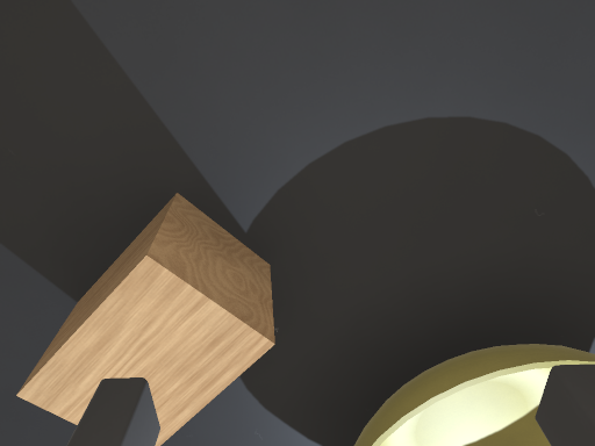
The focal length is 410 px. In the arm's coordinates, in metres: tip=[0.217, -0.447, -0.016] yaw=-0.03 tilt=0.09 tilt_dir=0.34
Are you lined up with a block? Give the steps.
Block: pixel (163, 322)
Where the gripper would land: (312, 260)
Offset right in the image ≈ -0.047 m
Offset up in the image ≈ 0.011 m, after correcting for the viewing angle (in raw pixels, the point is below the landing spot)
Image right, in the arm's axes = (cos(yaw), sin(yaw)) = (cos(-0.03), sin(-0.03)) = (1.000, -0.030)
Image up, in the arm's axes = (-sin(yaw), cos(yaw)) = (0.030, 1.000)
Move = offset right × image right + offset up × image up = -0.047 × (1.000, -0.030) + 0.011 × (0.030, 1.000) = (-0.047, 0.012) m
New position = tip + move = (0.217, -0.447) + (-0.047, 0.012) = (0.170, -0.435) m
Length of the move = √((-0.047)² + 0.012²) = 0.049 m
Lined up (within 0.02 m)? 0.049 ≥ 0.02, so no
